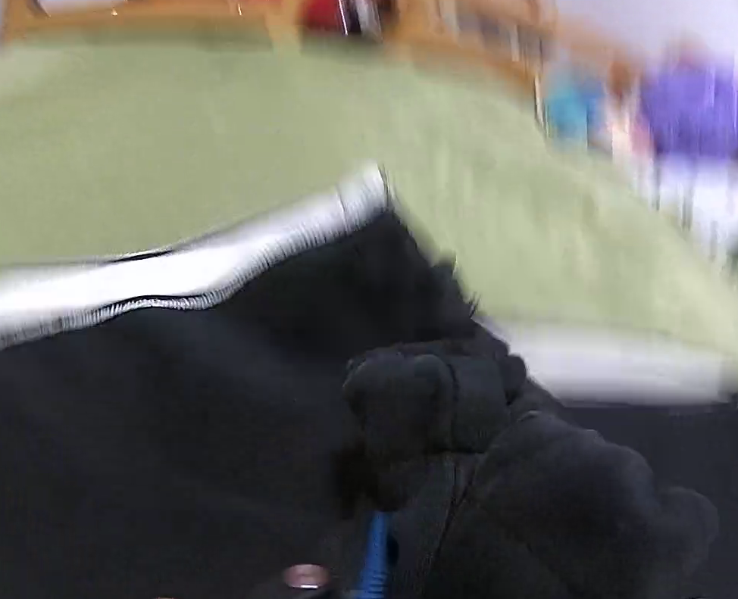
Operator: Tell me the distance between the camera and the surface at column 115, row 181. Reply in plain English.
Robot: The estimated depth of the surface at column 115, row 181 from the camera is 40 cm.
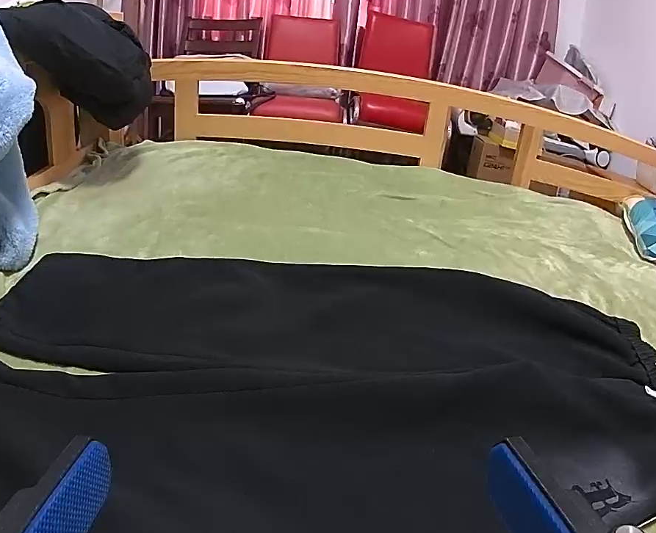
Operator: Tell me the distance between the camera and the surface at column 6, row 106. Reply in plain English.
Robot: The estimated depth of the surface at column 6, row 106 from the camera is 46 cm.
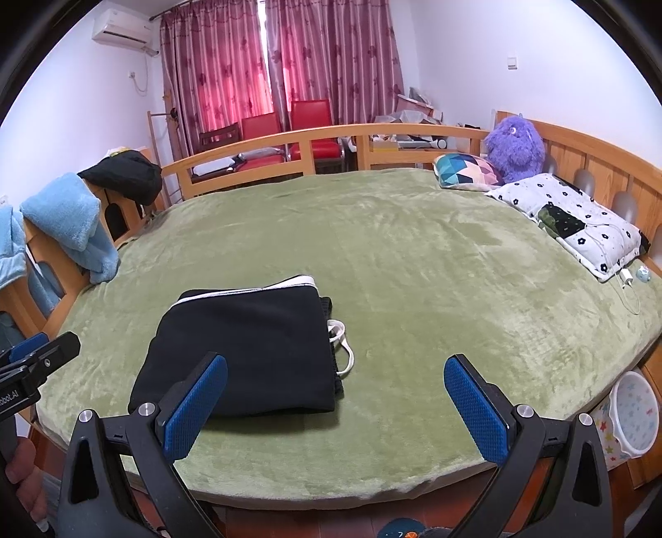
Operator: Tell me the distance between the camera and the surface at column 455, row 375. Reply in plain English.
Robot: The estimated depth of the surface at column 455, row 375 from the camera is 10 cm.
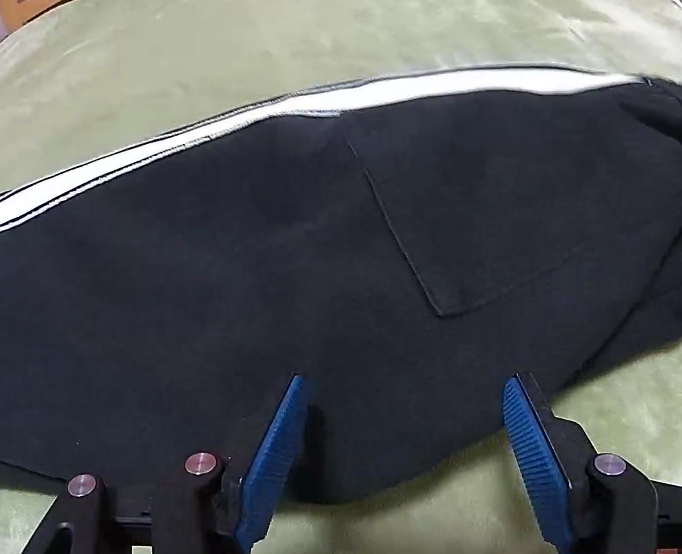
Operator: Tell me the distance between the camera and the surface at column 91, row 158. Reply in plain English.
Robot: The estimated depth of the surface at column 91, row 158 from the camera is 33 cm.
